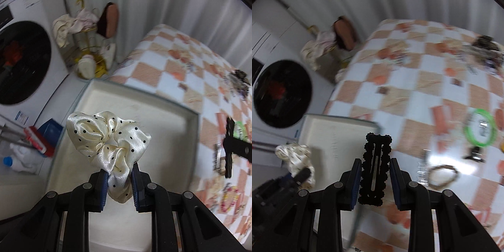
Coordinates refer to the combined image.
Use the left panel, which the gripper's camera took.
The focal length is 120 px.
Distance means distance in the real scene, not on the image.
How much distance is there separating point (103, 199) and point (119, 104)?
6.86 inches

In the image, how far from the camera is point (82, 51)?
989mm

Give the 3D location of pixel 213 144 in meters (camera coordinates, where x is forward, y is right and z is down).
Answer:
(0.218, 0.201, 0.038)

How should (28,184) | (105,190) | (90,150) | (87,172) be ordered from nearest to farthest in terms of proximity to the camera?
1. (105,190)
2. (90,150)
3. (87,172)
4. (28,184)

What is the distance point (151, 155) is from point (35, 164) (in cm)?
82.3

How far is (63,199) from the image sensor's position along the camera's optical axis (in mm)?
61

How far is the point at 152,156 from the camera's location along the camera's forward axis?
0.192 metres

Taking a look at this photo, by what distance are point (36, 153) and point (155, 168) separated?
0.750 meters

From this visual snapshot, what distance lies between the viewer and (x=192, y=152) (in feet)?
0.588

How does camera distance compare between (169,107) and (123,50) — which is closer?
(169,107)

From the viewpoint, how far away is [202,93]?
0.262 meters

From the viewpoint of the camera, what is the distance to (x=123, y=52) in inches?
33.09

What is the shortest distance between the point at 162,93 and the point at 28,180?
0.821 m

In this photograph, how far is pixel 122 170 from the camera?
9.6 centimetres

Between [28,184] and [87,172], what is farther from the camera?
[28,184]

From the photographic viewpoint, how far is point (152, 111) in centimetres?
22.0

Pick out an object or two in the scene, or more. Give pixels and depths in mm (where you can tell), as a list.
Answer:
- washing machine (14, 62)
- open cream box (177, 139): 207 mm

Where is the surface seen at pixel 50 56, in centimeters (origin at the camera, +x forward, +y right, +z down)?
(58.9, -49.7, -47.9)
